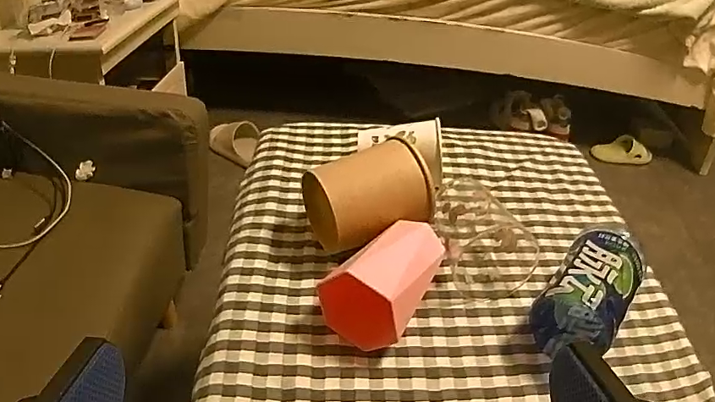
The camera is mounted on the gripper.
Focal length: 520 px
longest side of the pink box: 4.1 inches.
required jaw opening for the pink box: 2.2 inches.
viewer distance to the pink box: 13.2 inches.
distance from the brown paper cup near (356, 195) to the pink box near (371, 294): 3.7 inches.
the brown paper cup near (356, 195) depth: 15.8 inches.
